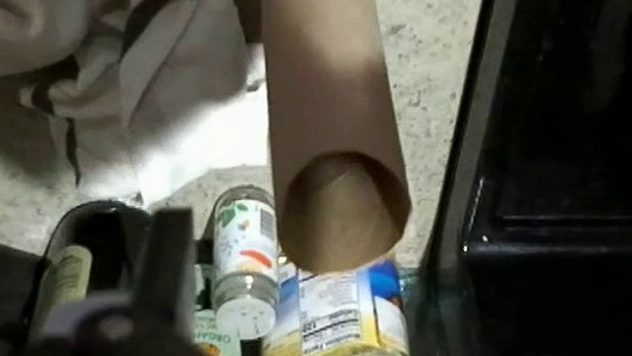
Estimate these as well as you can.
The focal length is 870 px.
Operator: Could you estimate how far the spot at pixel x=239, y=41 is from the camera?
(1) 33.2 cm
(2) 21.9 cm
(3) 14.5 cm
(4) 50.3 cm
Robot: (4)
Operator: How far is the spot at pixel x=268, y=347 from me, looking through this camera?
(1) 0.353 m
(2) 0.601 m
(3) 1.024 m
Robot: (2)
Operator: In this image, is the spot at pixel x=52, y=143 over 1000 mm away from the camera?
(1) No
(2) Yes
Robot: (1)
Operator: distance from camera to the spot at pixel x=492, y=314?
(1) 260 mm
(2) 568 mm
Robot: (2)
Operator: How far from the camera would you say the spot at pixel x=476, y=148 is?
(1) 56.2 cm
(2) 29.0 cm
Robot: (1)
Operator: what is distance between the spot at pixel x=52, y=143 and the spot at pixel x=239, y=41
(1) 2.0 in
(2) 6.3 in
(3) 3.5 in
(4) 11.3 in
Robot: (2)
